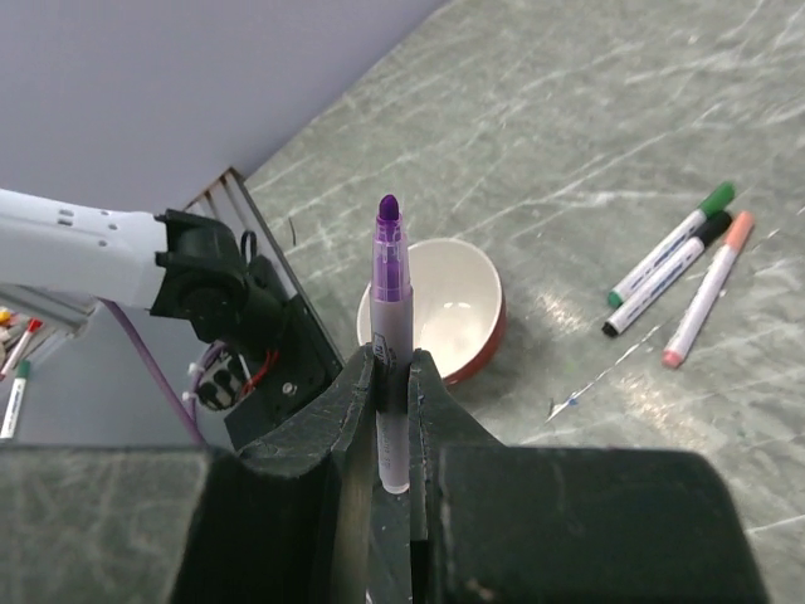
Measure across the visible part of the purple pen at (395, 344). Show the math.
True size ≈ 1.0 cm
Edges: (372, 345), (411, 344)
Apparent size = √((411 - 372)² + (345 - 344)²) = 39 px
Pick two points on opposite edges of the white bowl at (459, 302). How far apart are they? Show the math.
True size ≈ 10.7 cm
Edges: (454, 239), (462, 379)
Apparent size = √((462 - 454)² + (379 - 239)²) = 140 px
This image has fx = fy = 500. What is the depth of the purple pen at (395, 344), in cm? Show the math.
Depth = focal length × true size / apparent size = 500 × 1.0 / 39 = 12.8 cm
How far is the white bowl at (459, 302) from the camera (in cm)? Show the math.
Depth = focal length × true size / apparent size = 500 × 10.7 / 140 = 38.2 cm
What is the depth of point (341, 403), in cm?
9.9
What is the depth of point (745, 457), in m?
0.289
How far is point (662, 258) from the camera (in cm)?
35.7
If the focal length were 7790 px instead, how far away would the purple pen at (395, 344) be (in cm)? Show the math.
Depth = focal length × true size / apparent size = 7790 × 1.0 / 39 = 199.7 cm
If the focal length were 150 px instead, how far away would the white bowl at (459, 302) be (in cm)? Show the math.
Depth = focal length × true size / apparent size = 150 × 10.7 / 140 = 11.5 cm
